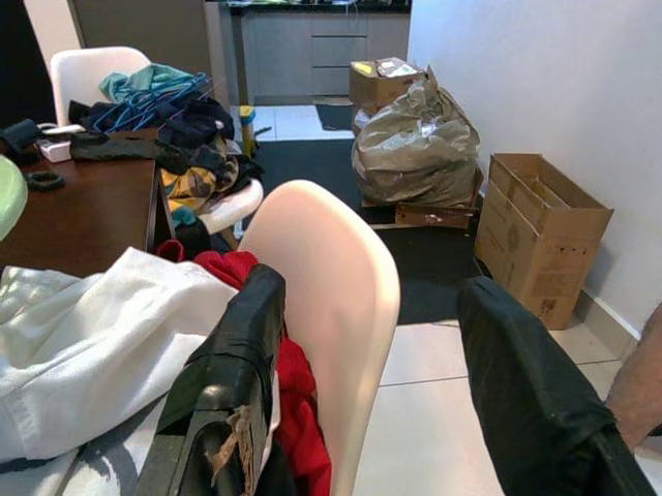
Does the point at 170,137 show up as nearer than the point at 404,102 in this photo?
Yes

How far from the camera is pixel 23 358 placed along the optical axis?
0.729 ft

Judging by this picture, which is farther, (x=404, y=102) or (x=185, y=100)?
(x=404, y=102)

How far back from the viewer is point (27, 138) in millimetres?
539

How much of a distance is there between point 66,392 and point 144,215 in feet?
0.805

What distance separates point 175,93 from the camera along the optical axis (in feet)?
3.640

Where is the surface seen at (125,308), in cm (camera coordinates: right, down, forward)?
(-12.2, 3.8, 24.4)

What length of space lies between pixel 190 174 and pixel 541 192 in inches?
45.11

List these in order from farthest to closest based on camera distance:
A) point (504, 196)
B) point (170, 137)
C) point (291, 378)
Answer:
point (504, 196), point (170, 137), point (291, 378)

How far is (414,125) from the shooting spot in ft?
5.515

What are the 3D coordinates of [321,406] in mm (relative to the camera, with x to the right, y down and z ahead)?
(-9, 119, 306)

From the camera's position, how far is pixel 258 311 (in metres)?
0.088

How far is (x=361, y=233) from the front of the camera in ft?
0.974

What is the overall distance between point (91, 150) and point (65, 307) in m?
0.374

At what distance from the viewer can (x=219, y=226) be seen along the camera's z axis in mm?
1081

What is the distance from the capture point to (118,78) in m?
1.138

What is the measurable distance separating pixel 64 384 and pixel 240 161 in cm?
105.4
